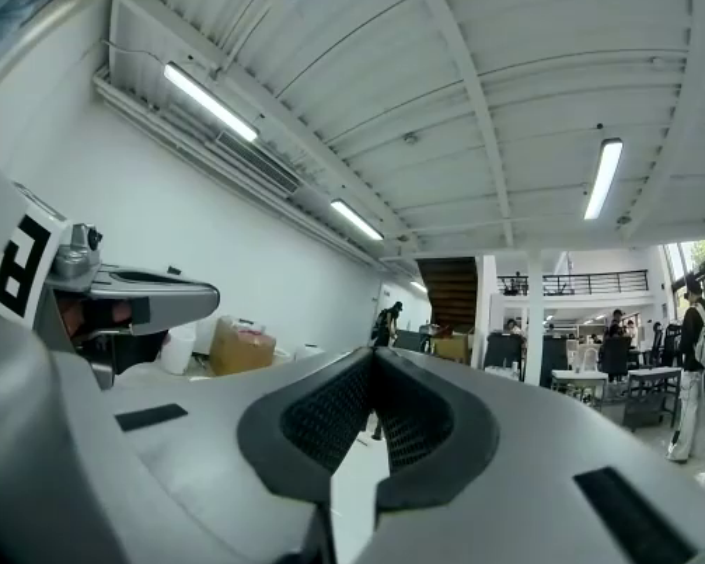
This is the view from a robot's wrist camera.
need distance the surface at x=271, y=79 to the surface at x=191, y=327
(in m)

2.81 m

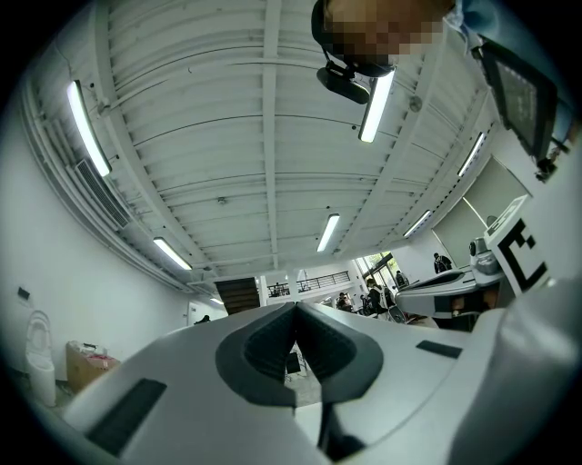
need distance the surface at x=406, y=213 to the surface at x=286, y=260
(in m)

3.61 m

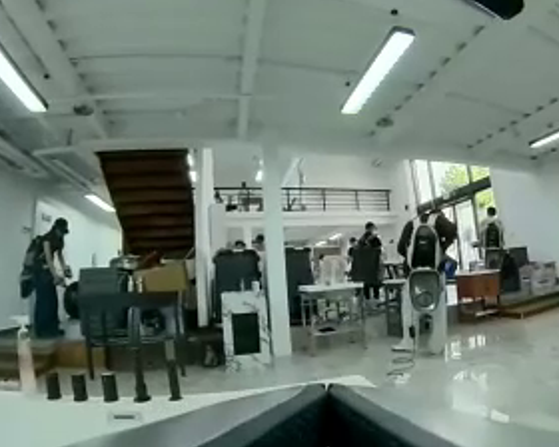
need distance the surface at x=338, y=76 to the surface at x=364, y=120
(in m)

0.99 m

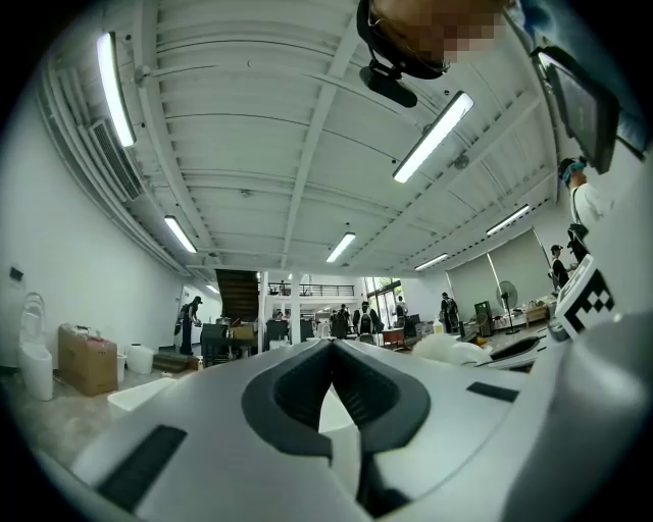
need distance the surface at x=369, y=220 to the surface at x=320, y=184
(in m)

1.21 m

